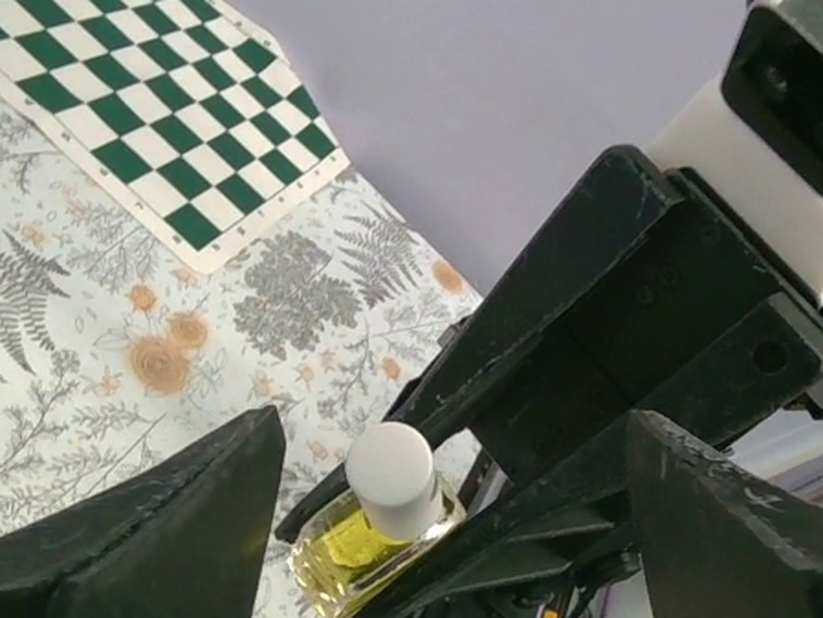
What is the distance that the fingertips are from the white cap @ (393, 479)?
1.5 centimetres
